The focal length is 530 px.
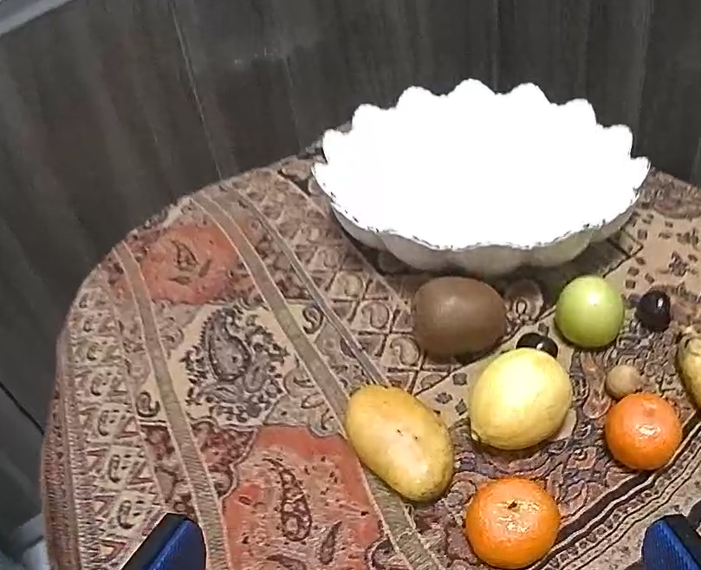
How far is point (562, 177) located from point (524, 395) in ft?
0.96

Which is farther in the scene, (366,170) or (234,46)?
(234,46)

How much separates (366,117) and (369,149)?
37mm

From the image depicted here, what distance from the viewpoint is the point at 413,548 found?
0.843 ft

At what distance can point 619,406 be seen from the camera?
0.887ft

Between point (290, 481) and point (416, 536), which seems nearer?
point (416, 536)

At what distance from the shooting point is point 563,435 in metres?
0.29

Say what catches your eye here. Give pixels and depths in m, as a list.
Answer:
- lemon (519,398): 0.269 m
- kiwi (458,316): 0.333 m
- small brown nut-like fruit (623,381): 0.297 m
- white scalloped bowl (478,186): 0.504 m
- small patterned table (301,541): 0.272 m
- green apple (588,311): 0.324 m

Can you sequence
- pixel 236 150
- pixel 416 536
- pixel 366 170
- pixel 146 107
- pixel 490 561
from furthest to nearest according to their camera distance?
pixel 236 150, pixel 146 107, pixel 366 170, pixel 416 536, pixel 490 561

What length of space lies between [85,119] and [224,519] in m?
0.46

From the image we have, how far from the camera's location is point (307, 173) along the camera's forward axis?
0.58m

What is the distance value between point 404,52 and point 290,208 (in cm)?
31.6

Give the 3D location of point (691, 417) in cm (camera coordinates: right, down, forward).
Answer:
(21.8, 8.0, 28.3)

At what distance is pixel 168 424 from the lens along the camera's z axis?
1.137ft

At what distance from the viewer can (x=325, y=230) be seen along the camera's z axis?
0.49 meters

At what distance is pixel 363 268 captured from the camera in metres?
0.44

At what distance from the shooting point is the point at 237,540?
27.4 centimetres

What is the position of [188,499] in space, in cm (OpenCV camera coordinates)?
(-10.4, 12.8, 30.2)
